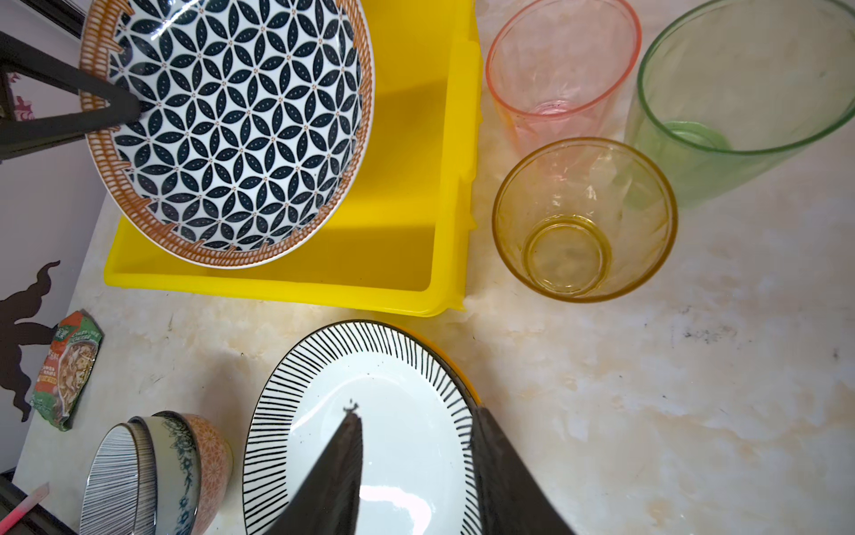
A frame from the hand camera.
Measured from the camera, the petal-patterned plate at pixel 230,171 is 22.5 centimeters away.
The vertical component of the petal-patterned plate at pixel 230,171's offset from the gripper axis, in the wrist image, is 3.8 centimeters up.
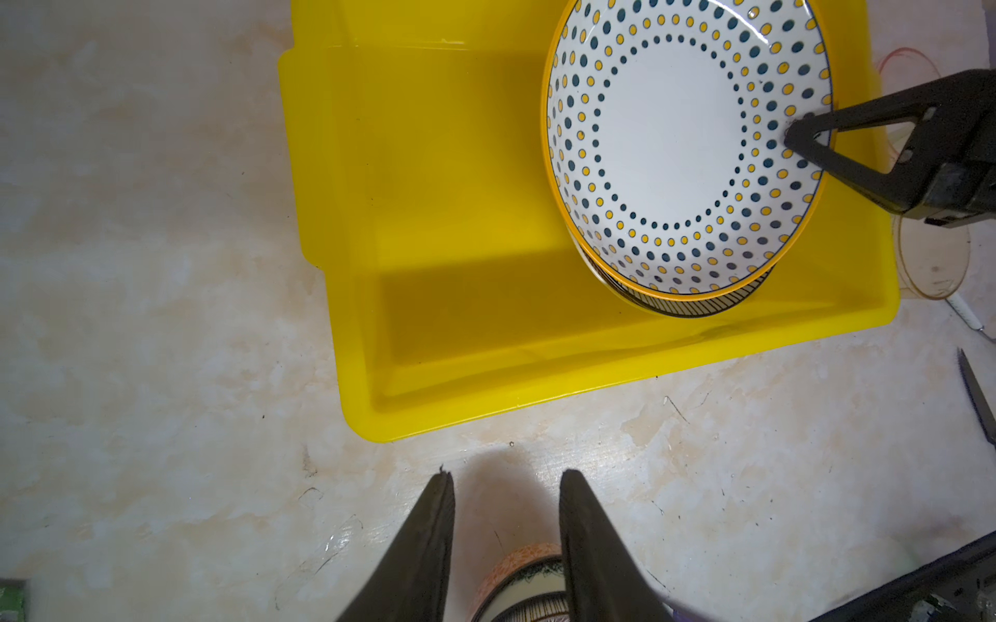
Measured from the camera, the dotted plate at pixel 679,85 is 25.0 centimeters away.
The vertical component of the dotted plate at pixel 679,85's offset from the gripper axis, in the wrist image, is 10.3 centimeters up.
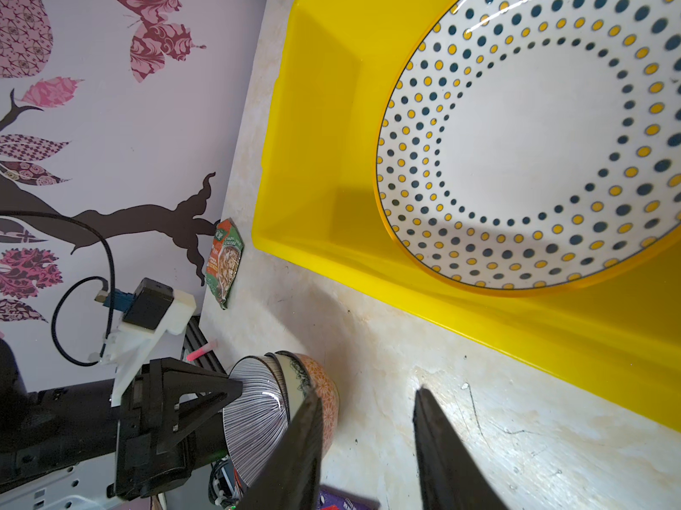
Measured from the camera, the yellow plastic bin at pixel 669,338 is 15.5 centimeters away.
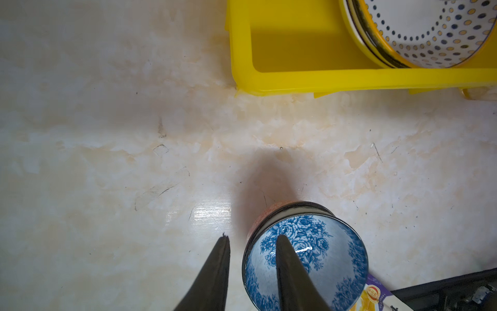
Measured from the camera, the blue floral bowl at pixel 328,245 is 20.5 centimeters away.
